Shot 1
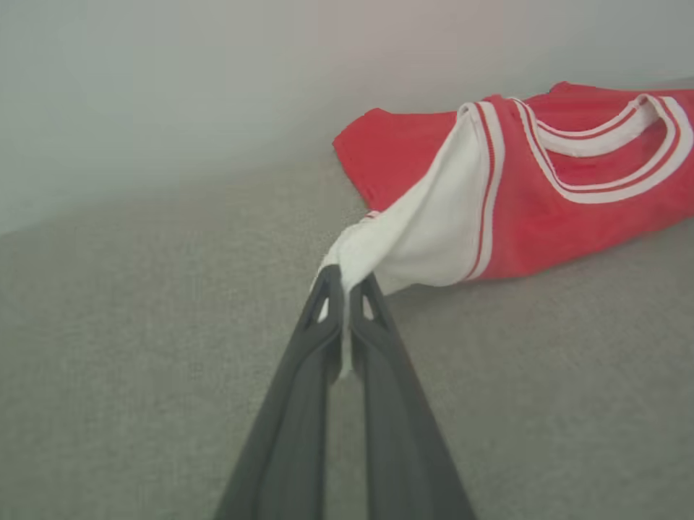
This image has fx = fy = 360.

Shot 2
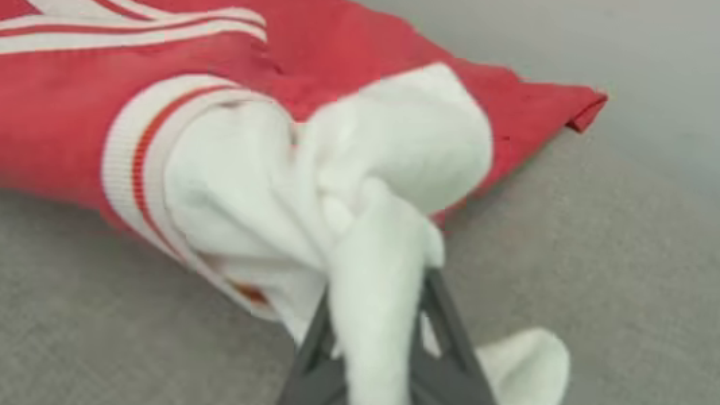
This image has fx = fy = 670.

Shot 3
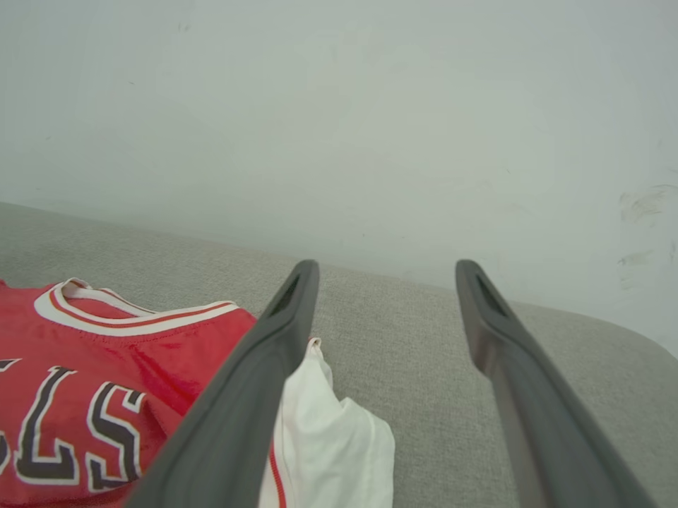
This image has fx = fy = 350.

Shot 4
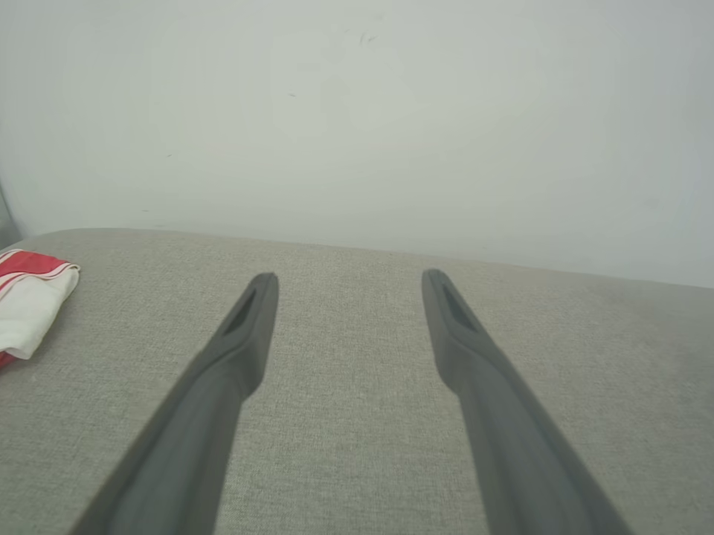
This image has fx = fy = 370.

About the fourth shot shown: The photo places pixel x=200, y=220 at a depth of 68.5 centimetres.
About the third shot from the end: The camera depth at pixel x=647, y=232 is 27.1 centimetres.
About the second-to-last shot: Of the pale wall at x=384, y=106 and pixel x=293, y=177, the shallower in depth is the pale wall at x=384, y=106.
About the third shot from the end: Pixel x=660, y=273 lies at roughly 25.7 centimetres from the camera.
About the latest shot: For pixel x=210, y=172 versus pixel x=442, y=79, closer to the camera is pixel x=442, y=79.
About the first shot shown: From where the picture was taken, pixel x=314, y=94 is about 45.8 centimetres away.
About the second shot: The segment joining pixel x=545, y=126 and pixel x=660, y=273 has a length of 8.4 centimetres.
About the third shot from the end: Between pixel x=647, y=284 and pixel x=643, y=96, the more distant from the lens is pixel x=643, y=96.
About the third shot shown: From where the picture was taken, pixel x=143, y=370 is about 23.5 centimetres away.
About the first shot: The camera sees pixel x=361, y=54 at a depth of 43.1 centimetres.
